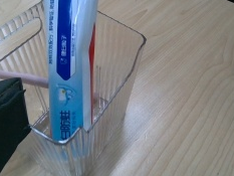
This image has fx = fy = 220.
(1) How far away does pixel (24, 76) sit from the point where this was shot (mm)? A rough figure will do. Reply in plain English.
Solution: Depth: 170 mm.
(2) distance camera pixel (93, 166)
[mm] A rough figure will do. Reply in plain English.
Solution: 210 mm or so.
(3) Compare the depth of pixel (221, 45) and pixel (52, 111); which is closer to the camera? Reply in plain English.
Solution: Pixel (52, 111), by the look of it.
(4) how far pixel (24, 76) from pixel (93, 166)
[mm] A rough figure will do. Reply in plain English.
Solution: 105 mm or so.
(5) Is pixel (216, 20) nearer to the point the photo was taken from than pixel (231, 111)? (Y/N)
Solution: N
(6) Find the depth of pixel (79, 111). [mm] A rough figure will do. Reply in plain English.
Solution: Maybe 172 mm.
